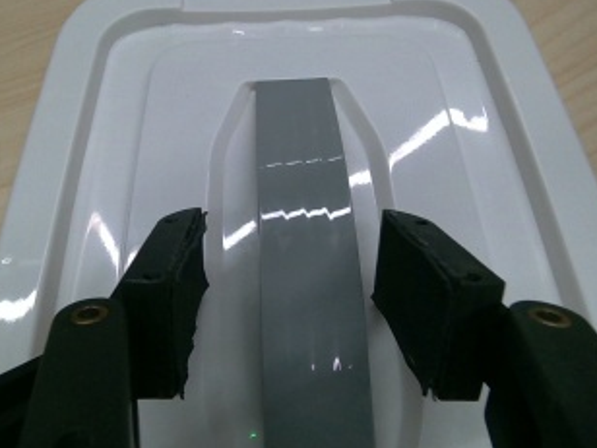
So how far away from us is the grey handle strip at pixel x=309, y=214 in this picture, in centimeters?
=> 11.4
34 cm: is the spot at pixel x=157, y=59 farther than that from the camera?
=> No.
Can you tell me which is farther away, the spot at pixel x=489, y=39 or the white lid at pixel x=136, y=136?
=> spot at pixel x=489, y=39
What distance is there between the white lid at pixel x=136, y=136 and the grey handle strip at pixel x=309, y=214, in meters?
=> 0.068
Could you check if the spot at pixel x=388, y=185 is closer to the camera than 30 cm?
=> Yes.
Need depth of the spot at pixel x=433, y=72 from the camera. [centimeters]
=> 15.7
